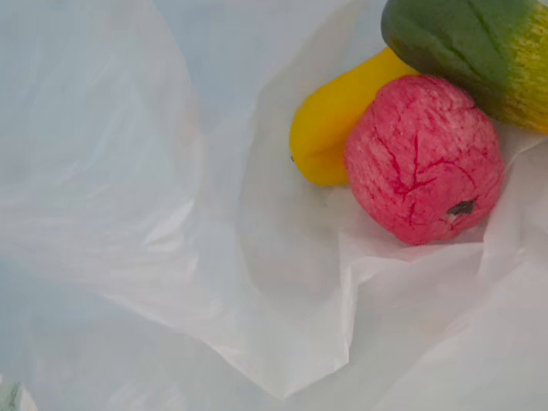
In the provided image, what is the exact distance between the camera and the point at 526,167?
0.25 meters

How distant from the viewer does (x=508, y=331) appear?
21.2 cm

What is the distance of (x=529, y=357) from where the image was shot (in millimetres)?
201

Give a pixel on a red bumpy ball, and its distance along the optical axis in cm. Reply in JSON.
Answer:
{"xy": [422, 162], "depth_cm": 21.6}

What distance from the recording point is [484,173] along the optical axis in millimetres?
221

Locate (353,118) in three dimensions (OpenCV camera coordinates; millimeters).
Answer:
(46, -43, 284)

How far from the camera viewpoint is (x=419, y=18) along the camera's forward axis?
0.23 m

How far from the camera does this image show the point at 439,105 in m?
0.22

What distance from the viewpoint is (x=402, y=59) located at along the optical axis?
0.837 ft

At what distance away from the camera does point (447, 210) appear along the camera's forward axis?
0.743 feet

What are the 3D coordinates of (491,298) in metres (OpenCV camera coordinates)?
(0.101, 0.040, 0.224)

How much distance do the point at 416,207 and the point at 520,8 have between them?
9.3 centimetres

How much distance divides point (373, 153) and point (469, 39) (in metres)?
0.06

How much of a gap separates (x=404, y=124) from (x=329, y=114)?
7.3 centimetres
